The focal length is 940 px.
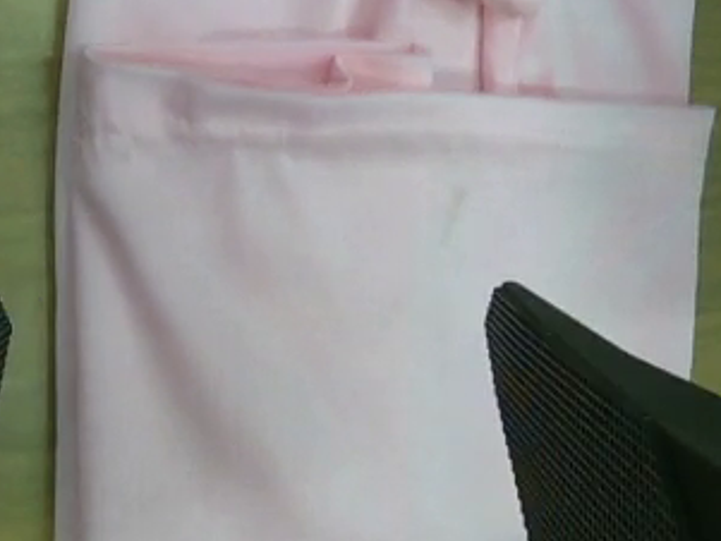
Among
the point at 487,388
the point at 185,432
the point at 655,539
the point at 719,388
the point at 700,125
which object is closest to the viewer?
the point at 655,539

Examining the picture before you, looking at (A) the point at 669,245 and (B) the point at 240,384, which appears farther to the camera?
(A) the point at 669,245

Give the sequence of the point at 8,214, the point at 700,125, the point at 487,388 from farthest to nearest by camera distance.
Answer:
the point at 700,125 → the point at 487,388 → the point at 8,214

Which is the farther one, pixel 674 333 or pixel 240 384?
pixel 674 333

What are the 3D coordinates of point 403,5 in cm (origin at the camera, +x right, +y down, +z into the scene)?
(1.4, -8.5, 29.7)

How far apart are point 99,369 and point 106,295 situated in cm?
2.1

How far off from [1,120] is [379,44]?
121mm

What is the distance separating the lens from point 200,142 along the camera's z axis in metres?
0.264

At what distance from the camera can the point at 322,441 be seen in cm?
30.4

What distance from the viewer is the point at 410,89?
0.995 feet

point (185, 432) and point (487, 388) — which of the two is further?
point (487, 388)

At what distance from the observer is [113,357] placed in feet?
0.851

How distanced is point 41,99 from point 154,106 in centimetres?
3.1

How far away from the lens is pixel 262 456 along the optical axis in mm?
293

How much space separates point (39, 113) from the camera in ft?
0.780

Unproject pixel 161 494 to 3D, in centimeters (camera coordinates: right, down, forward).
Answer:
(-5.8, 6.5, 27.6)

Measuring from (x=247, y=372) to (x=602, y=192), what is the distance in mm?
155

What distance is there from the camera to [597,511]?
106 mm

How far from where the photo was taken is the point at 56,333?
0.252 meters

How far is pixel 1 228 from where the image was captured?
238mm

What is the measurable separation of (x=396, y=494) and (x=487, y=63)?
14.9 centimetres

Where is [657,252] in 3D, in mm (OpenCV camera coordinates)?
(116, -8, 379)

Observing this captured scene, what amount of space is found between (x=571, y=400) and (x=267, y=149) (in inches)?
7.04
